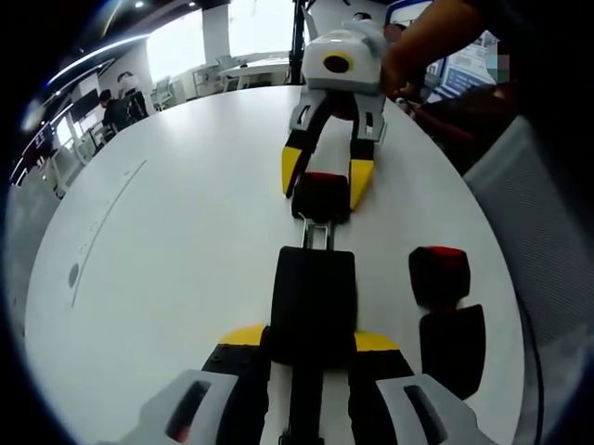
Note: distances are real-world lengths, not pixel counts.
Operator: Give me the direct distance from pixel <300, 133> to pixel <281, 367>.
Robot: The estimated distance from pixel <281, 367> to pixel <300, 133> is 20.9 cm.
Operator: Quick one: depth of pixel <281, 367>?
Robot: The z-distance from the camera to pixel <281, 367> is 10.9 cm.
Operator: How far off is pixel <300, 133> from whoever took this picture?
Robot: From the lens, pixel <300, 133> is about 18.4 cm away.
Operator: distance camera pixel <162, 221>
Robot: From the lens, pixel <162, 221> is about 17.4 cm away.
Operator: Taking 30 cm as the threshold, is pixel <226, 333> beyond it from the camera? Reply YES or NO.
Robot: NO
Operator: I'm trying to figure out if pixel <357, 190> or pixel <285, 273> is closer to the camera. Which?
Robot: Between pixel <357, 190> and pixel <285, 273>, the one that comes first in depth is pixel <285, 273>.
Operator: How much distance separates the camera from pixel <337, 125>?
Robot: The camera is separated from pixel <337, 125> by 30.6 cm.
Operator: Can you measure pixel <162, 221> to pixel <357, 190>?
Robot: Pixel <357, 190> lies at a distance from pixel <162, 221> of about 20.7 cm.
